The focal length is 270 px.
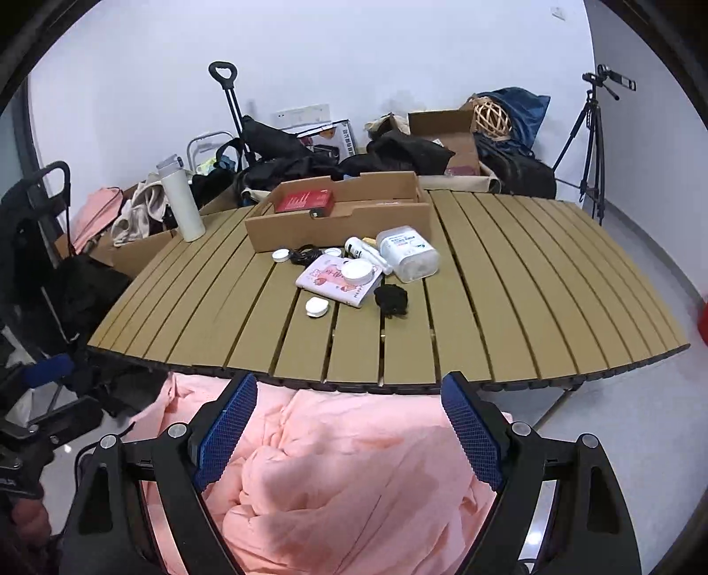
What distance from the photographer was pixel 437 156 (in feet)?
1.877

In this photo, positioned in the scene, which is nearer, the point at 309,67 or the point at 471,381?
the point at 471,381

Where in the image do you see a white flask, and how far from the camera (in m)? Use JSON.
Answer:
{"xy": [182, 201], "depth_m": 0.513}

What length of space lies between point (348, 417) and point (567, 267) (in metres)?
0.416

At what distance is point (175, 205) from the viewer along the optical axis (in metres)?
0.510

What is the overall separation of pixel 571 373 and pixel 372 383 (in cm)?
22.7

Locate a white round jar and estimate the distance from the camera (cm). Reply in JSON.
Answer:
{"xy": [357, 271], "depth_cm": 35.1}

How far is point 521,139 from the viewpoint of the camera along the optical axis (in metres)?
0.741

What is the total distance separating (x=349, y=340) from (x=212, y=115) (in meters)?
1.176

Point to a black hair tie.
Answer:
(392,299)

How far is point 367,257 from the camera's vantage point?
377 millimetres

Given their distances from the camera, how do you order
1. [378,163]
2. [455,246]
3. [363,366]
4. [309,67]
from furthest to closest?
1. [309,67]
2. [378,163]
3. [455,246]
4. [363,366]

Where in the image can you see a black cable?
(305,255)

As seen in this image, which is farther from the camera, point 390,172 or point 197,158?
point 197,158

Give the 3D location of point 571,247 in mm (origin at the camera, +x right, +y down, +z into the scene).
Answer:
(420, -97, 383)

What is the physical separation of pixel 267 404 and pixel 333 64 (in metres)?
1.114

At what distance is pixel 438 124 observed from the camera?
0.636 metres

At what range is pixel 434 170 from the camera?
23.85 inches

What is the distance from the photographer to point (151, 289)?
0.457 m

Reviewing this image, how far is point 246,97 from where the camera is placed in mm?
842

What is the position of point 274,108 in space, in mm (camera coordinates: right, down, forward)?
(-303, -773, 877)

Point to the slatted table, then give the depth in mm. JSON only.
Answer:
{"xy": [509, 288], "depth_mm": 331}

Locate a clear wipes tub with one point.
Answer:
(409, 252)
